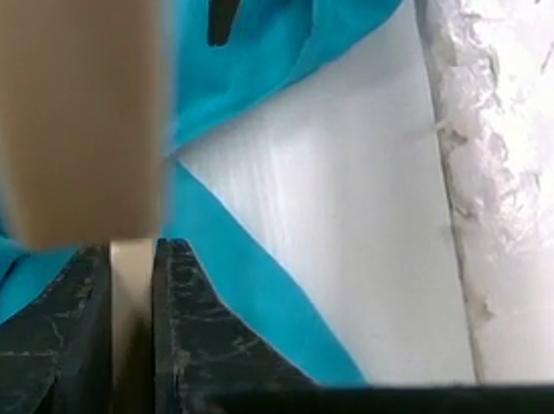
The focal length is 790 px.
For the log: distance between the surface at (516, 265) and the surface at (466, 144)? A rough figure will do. 2 inches
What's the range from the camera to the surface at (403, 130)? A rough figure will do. 15 inches
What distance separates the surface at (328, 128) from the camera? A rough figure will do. 15 inches
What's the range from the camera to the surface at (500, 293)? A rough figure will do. 14 inches
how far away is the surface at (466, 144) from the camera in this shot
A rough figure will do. 15 inches
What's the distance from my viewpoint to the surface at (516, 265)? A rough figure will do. 15 inches
